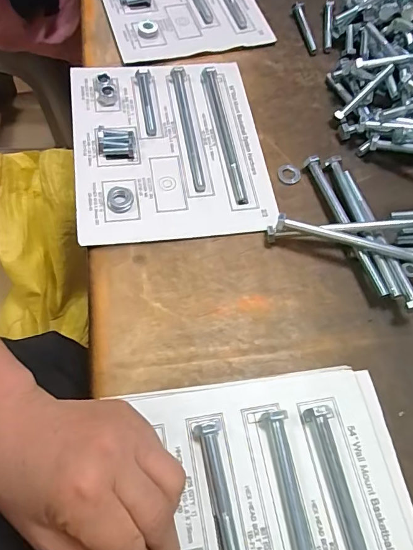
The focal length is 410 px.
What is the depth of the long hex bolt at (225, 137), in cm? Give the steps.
Opposite edges: (206, 68), (242, 206)
Real size ≈ 14.8 cm
Size in the image = √((242 − 206)² + (206 − 68)²) = 143 px
Depth = focal length × real size / size in the image = 410 × 14.8 / 143 = 42.4 cm
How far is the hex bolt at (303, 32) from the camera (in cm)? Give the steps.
Opposite edges: (295, 3), (312, 56)
Real size ≈ 6.9 cm
Size in the image = √((312 − 295)² + (56 − 3)²) = 56 px
Depth = focal length × real size / size in the image = 410 × 6.9 / 56 = 50.5 cm
